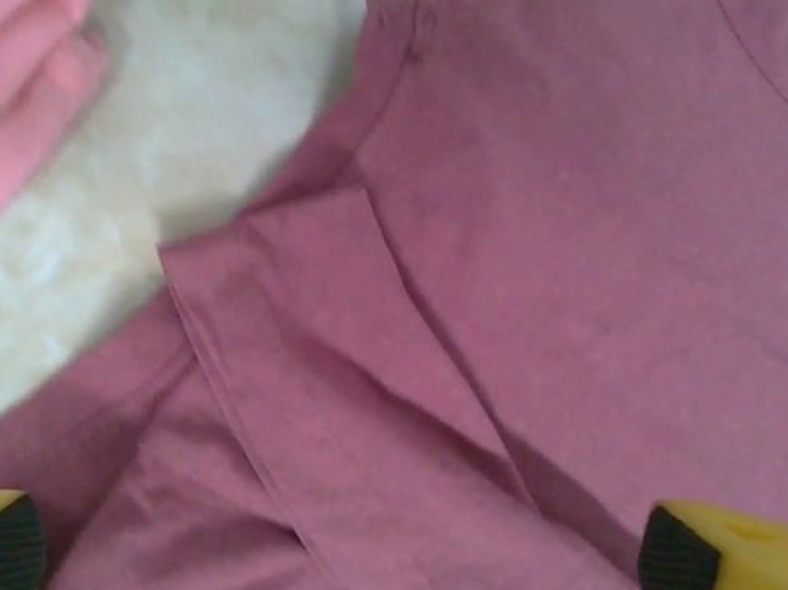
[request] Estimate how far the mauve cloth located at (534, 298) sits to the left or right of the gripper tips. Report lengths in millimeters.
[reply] Right by 64 mm
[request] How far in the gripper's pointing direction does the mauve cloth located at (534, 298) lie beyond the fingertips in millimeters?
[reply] About 118 mm
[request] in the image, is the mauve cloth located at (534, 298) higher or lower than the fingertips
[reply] Higher
